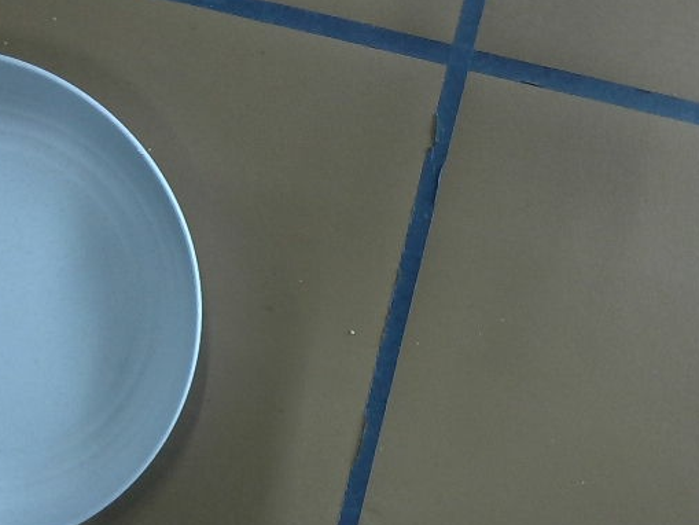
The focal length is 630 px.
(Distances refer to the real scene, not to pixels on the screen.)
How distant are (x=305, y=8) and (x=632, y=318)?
0.715 feet

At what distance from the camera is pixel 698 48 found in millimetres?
297

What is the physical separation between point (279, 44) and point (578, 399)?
0.226 meters

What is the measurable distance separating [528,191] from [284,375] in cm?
14.9

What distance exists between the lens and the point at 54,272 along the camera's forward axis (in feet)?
1.018

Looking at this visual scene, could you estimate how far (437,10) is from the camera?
30.2cm

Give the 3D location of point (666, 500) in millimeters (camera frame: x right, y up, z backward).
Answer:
(159, -119, -310)

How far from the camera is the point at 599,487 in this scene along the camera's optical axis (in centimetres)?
31.1

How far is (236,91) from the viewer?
1.012 ft

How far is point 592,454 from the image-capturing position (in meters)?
0.311

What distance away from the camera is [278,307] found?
31.3cm

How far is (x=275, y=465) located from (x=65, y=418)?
0.340 ft

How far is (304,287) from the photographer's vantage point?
1.025 feet

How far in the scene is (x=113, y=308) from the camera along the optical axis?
0.310 meters

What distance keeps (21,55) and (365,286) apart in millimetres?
200

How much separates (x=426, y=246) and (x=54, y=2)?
0.700 ft

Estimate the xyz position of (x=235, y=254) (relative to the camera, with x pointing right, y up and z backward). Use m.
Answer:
(-0.056, 0.004, -0.313)

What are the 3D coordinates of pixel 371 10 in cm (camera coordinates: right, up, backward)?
(1.1, 12.0, -30.3)
